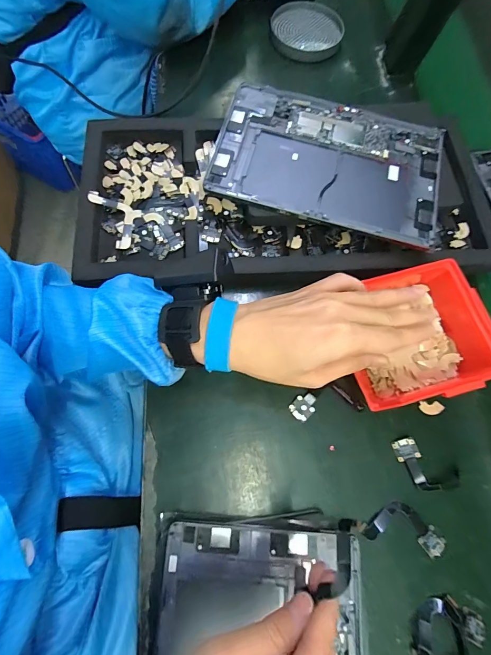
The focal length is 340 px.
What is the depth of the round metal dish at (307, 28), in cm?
54.0
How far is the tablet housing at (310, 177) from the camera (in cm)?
39.9
